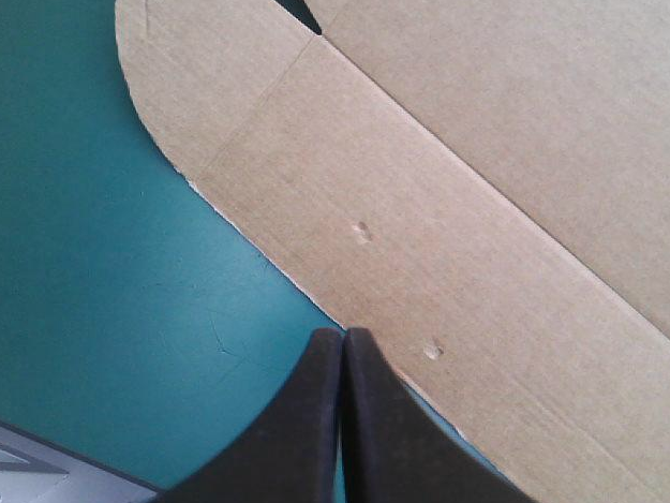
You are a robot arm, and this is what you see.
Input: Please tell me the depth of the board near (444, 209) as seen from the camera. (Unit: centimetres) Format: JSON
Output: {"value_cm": 24.8}
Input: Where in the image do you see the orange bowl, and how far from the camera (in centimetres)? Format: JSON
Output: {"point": null, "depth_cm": null}
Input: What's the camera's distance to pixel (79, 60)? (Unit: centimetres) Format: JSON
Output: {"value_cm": 26.3}
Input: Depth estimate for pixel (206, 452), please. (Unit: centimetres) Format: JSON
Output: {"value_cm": 26.2}
